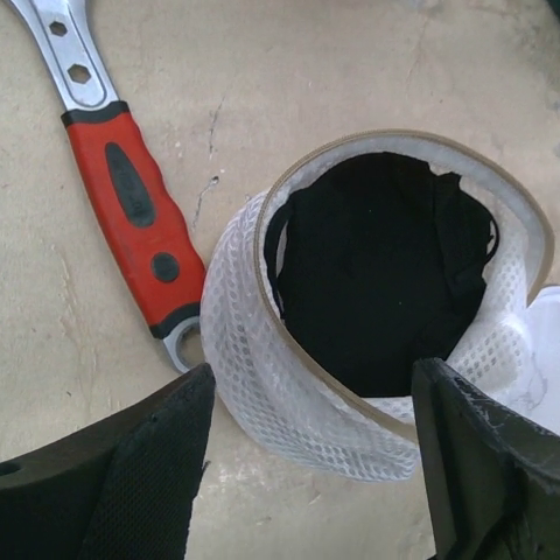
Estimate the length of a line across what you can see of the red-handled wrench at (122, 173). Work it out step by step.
Actual size ≈ 3.2 cm
Edge pixels: (87, 190), (153, 160)
Apparent size = √((153 − 87)² + (190 − 160)²) = 72 px
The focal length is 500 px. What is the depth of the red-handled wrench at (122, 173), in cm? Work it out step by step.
Depth = focal length × actual size ÷ apparent size = 500 × 3.2 ÷ 72 = 22.2 cm
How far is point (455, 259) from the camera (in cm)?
26.5
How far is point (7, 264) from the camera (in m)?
0.214
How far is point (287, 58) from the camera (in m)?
0.286
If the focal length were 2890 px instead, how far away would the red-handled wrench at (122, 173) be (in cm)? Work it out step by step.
Depth = focal length × actual size ÷ apparent size = 2890 × 3.2 ÷ 72 = 128.4 cm
